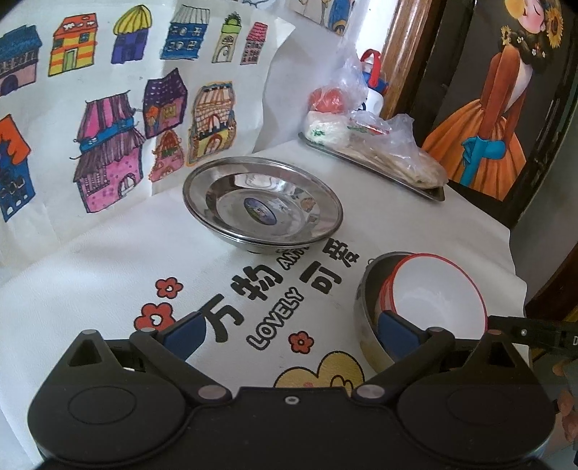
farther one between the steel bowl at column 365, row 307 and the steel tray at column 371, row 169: the steel tray
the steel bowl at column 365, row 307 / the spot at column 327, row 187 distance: 18.4 cm
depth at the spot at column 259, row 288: 22.2 cm
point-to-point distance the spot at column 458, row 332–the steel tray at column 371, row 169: 36.6 cm
